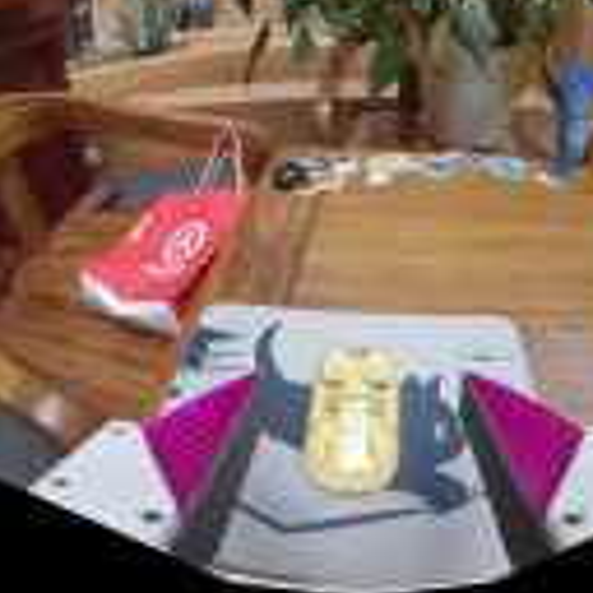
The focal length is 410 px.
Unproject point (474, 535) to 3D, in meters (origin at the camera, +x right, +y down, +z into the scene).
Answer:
(0.093, 0.144, 0.187)

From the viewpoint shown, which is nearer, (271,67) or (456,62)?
(456,62)

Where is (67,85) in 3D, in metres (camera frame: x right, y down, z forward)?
(-0.954, -0.762, 1.247)

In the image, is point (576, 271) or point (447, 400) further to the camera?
point (576, 271)

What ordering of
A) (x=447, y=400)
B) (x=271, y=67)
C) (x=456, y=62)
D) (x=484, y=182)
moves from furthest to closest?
1. (x=271, y=67)
2. (x=456, y=62)
3. (x=484, y=182)
4. (x=447, y=400)

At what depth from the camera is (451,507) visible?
0.20 meters

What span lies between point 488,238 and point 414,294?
119 mm

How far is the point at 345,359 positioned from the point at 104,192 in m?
1.61

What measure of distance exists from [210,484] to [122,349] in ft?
1.64

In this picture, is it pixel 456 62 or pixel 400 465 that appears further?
pixel 456 62

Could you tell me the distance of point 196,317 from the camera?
0.34 meters

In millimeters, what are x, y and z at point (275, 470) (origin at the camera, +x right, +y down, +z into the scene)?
(-16, 109, 238)

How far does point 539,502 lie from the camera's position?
0.07m

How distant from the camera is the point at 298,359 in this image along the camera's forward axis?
0.986 feet

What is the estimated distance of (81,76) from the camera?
76.24 inches

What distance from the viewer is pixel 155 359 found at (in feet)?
1.72

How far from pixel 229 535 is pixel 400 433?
0.13 meters

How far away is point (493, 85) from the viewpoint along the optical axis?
0.73 m

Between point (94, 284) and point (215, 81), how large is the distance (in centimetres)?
177.3

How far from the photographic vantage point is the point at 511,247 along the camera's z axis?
36.5 cm

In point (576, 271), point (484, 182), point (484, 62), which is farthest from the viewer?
point (484, 62)

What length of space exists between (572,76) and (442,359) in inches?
16.05

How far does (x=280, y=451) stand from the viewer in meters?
0.25
